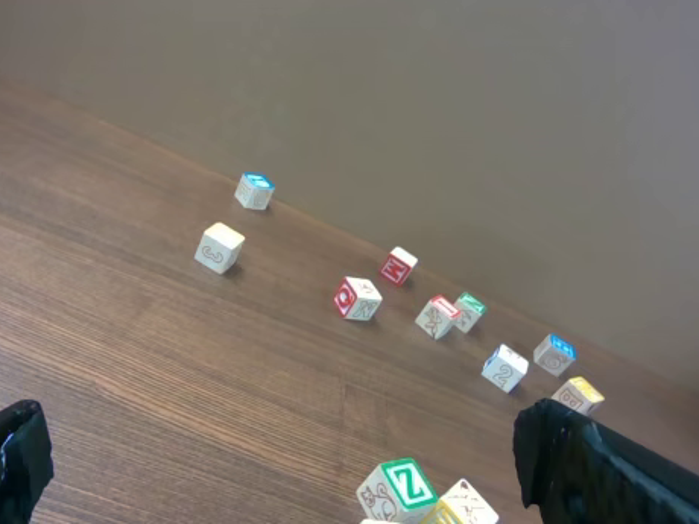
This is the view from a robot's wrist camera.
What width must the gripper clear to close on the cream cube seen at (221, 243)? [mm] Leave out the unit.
32

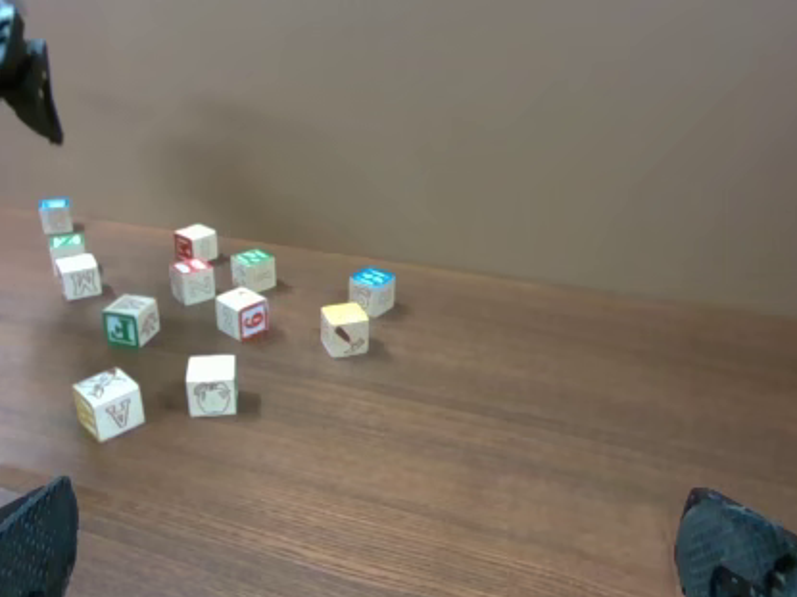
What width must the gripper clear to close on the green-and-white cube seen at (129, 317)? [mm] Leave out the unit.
41

